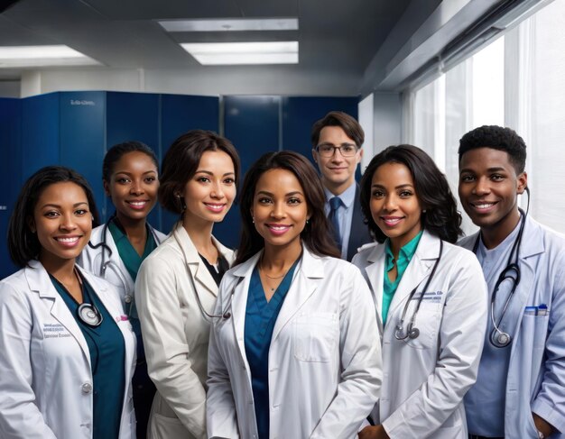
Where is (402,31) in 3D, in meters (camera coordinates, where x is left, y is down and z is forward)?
(-0.99, -1.57, 4.77)

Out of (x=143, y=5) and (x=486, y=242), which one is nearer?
(x=486, y=242)

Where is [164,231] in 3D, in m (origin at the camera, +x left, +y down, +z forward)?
(1.39, 0.14, 6.78)

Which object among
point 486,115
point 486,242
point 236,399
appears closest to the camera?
point 236,399

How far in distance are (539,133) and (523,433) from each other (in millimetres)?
1664

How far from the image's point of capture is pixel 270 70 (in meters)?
8.02

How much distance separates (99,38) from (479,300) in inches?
221

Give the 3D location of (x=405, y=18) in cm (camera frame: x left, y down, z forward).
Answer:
(-101, -165, 471)

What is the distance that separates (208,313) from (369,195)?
0.75m

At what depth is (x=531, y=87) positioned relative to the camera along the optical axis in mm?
3021

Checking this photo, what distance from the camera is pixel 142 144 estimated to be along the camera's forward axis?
2.78m

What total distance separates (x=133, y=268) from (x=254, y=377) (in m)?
0.94

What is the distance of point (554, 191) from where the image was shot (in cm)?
283

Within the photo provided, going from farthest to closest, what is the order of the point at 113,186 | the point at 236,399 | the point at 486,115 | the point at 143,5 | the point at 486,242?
the point at 143,5, the point at 486,115, the point at 113,186, the point at 486,242, the point at 236,399

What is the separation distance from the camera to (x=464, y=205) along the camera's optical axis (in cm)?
215

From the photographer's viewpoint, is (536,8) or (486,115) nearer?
(536,8)

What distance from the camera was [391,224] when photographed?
6.61ft

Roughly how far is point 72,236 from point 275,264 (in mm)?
709

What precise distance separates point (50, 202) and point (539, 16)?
2.48 metres

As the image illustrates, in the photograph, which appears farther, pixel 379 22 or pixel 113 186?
pixel 379 22

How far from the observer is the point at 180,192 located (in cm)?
214

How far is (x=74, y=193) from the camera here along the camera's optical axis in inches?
80.4

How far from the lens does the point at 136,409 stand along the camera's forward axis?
232cm
